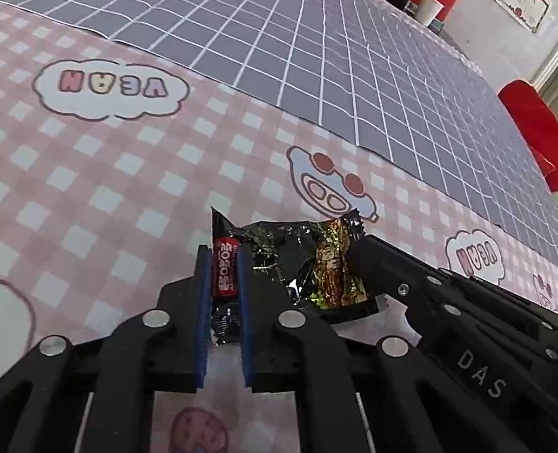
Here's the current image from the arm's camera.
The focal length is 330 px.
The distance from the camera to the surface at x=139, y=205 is 5.5 in.
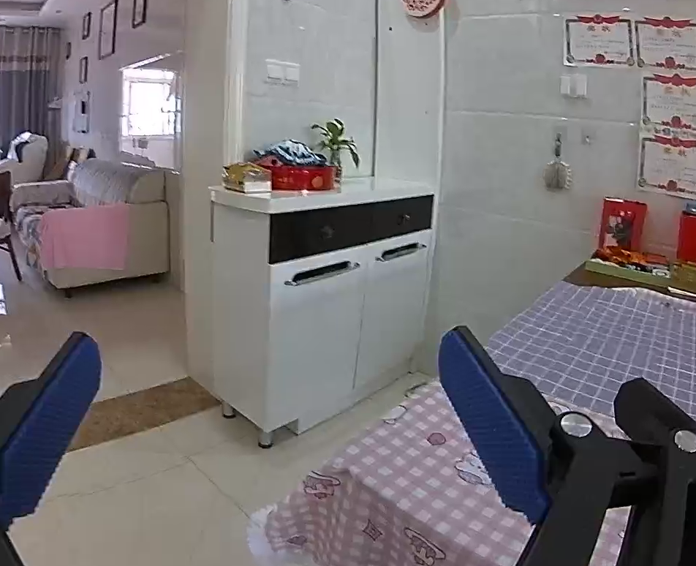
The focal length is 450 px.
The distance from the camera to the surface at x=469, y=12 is 61.6 in.
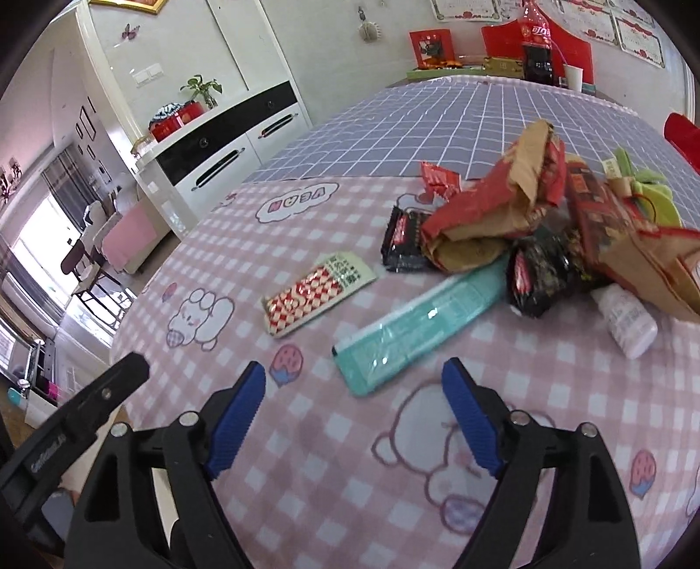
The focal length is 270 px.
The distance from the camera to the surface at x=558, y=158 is 4.1 in.
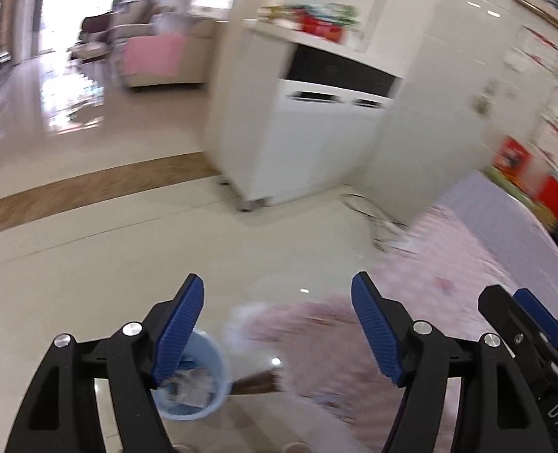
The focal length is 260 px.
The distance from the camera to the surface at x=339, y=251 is 51.7 in.
